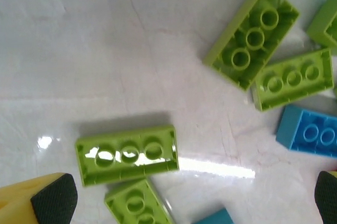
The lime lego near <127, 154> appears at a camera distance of 0.17 meters.
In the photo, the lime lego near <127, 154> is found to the left of the gripper.
